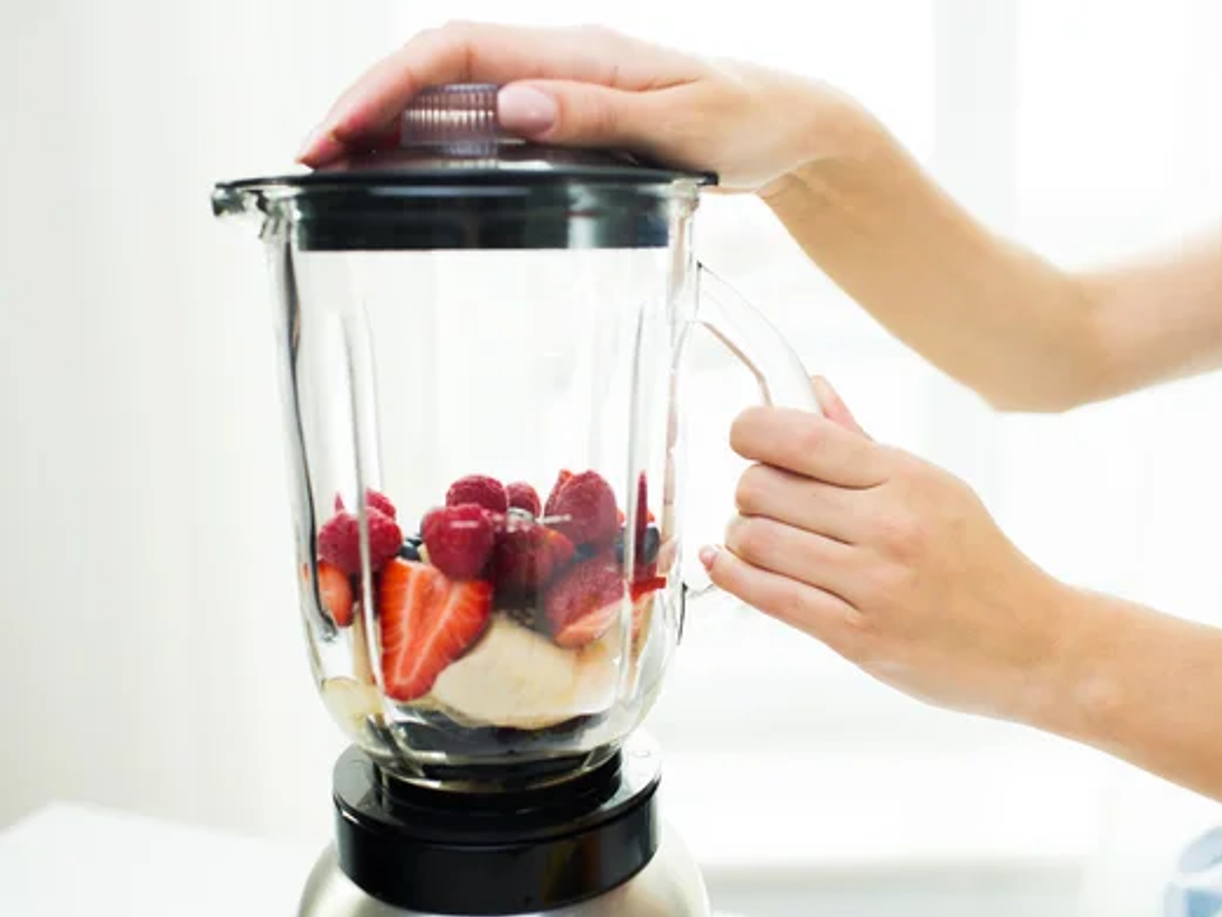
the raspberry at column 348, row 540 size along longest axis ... 1.1 in
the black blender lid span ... 6.3 in
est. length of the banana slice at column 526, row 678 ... 2.6 in
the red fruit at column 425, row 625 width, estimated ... 1.3 in
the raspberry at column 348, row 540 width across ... 0.8 in
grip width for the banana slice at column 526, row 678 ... 1.4 in
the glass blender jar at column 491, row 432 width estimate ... 7.2 in
